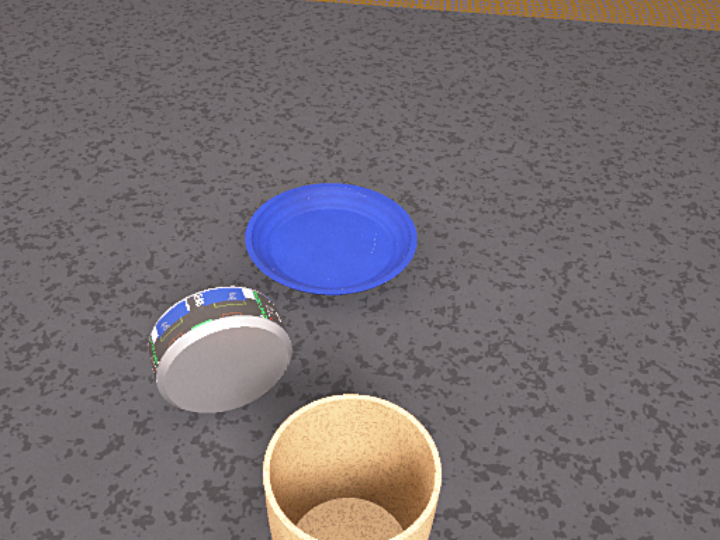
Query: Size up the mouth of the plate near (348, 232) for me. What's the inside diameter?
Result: About 12.9cm
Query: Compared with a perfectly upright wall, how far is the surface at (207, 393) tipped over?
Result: About 0°
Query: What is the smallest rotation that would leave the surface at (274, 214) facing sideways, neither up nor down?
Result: About 50°
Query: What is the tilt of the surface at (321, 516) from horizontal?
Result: About 0°
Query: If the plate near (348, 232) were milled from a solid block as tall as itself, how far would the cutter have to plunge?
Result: About 1.3cm
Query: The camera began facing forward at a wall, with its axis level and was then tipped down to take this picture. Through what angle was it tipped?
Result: About 43°
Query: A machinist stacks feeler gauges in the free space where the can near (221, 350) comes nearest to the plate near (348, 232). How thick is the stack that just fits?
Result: About 5.6cm
